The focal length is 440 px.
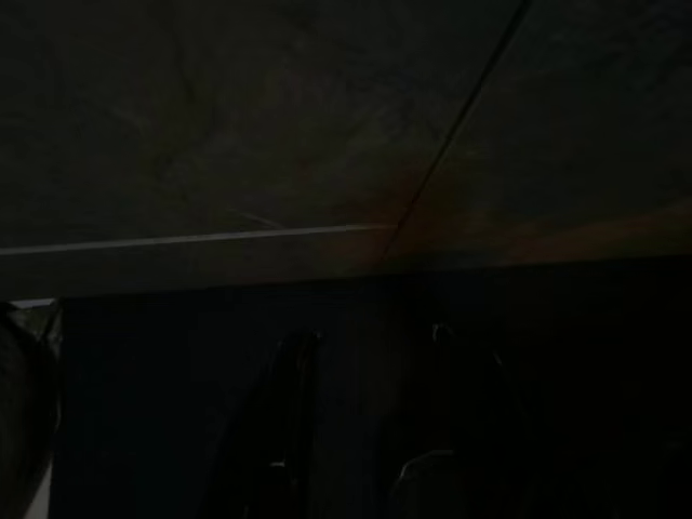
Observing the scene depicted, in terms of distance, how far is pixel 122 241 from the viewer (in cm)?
31.4

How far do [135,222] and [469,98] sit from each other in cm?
21.7

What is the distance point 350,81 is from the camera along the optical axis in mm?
146

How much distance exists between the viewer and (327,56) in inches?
5.25

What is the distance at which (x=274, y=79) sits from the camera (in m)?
0.142

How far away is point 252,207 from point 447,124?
0.432ft

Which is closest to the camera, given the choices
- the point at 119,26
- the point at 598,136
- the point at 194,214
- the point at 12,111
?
the point at 119,26

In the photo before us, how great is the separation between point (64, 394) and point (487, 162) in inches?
23.88

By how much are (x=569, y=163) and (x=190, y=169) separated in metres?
0.197

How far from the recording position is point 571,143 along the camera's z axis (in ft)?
0.693

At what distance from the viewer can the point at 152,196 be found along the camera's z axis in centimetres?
23.5

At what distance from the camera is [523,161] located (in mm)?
230

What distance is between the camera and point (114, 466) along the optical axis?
0.557 meters

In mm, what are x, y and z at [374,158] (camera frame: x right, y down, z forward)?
(11, -49, 210)

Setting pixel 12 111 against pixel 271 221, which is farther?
pixel 271 221

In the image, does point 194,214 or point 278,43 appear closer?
point 278,43

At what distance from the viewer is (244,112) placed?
160mm

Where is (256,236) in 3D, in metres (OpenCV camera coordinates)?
(-0.072, -0.018, 0.332)

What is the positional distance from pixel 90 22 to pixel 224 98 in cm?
4.6

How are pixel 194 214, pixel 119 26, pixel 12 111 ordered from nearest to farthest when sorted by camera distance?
1. pixel 119 26
2. pixel 12 111
3. pixel 194 214

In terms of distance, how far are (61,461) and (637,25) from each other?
0.702 metres

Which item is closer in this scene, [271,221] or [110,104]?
[110,104]

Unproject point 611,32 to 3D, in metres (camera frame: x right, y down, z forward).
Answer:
(0.079, -0.070, 0.133)
